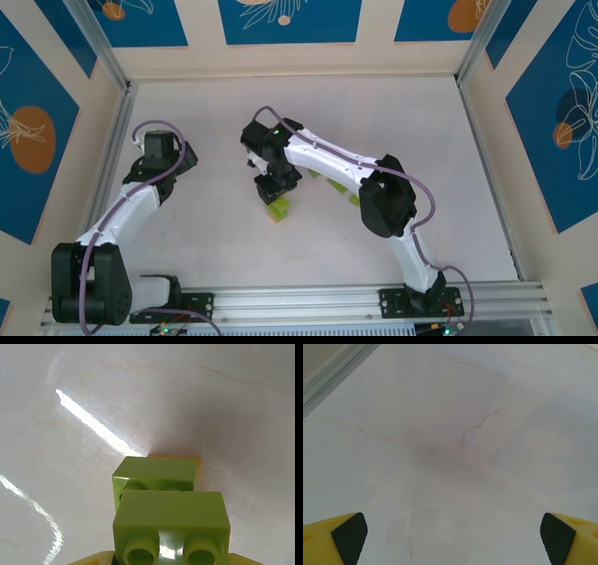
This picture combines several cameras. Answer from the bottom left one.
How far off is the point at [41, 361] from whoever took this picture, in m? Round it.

About 0.16m.

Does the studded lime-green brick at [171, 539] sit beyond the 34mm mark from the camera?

Yes.

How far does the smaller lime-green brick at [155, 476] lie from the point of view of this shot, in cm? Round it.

About 12cm.

